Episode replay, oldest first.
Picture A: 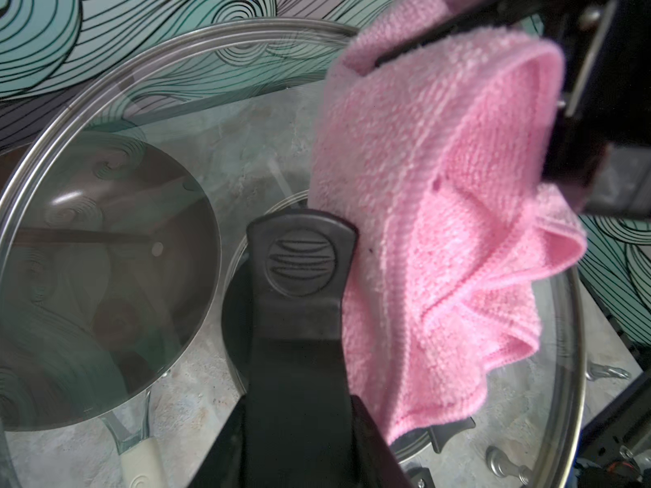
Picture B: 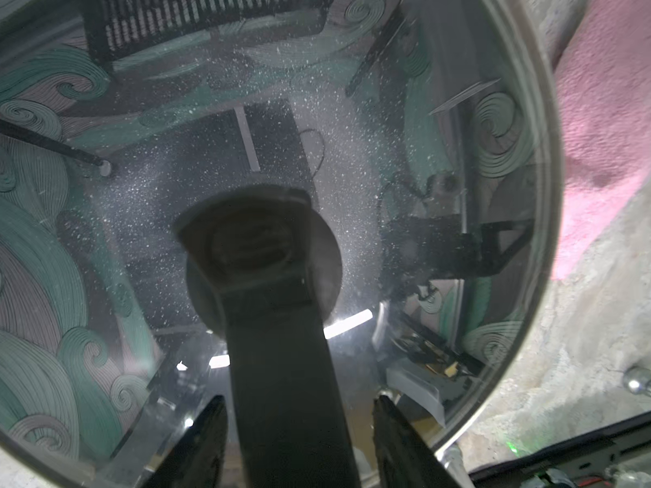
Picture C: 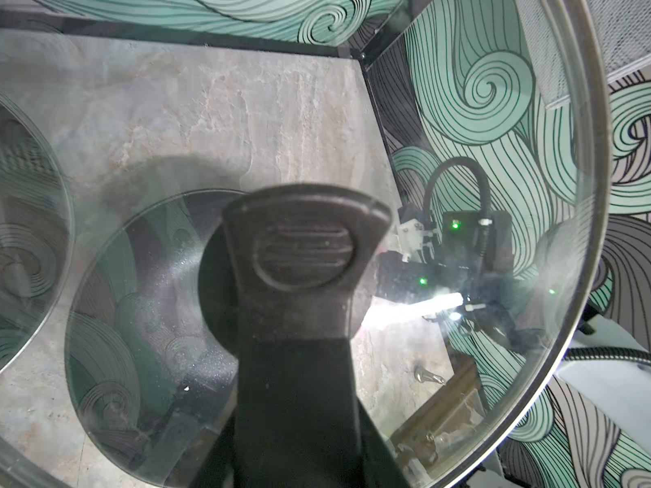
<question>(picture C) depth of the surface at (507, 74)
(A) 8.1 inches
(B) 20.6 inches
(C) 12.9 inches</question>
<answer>B</answer>
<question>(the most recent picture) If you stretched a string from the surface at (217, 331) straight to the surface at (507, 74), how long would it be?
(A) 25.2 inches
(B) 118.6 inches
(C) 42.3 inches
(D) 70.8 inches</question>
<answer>A</answer>
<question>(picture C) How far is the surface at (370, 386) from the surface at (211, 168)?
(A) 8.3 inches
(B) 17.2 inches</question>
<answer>B</answer>
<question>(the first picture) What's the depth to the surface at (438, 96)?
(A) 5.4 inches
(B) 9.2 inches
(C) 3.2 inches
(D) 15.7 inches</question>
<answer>C</answer>
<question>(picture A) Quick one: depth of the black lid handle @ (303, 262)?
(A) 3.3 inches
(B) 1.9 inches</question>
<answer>A</answer>
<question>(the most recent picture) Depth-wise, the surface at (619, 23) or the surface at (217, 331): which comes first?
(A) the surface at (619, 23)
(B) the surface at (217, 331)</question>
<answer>B</answer>
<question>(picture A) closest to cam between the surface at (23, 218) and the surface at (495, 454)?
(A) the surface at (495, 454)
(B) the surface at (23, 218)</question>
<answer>B</answer>
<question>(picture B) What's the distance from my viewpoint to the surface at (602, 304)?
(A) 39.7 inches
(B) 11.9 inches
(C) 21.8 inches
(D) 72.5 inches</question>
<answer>B</answer>
